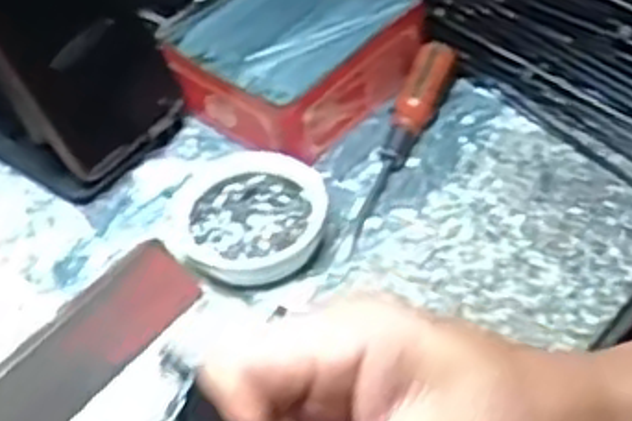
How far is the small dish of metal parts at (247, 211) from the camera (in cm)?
51.9
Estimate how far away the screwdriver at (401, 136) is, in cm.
55.2
